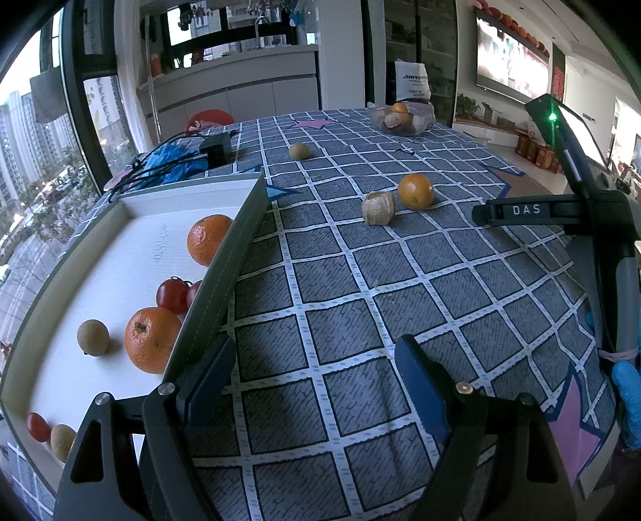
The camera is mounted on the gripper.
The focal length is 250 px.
If I'm looking through this camera, how far away is the spot at <308, 378> in centimeters? Format: JSON

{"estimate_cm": 11.6}

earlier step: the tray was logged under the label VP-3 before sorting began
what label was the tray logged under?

the tray was logged under VP-3.

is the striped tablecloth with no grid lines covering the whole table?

the tablecloth actually has a grid pattern of pale lines on dark grey-blue.

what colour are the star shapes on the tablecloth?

purple with dark blue edges

The spot at <308, 378> to the white tray at pixel <256, 200>, how far in centimeters? Format: JSON

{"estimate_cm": 14.3}

What's the range from the camera to the white tray at pixel <256, 200> in centimeters? Format: JSON

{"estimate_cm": 19.2}

For this image, determine the depth of the spot at <410, 352>. (Unit: centimeters) Format: JSON

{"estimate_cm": 9.5}

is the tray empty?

no, it has fruit in it

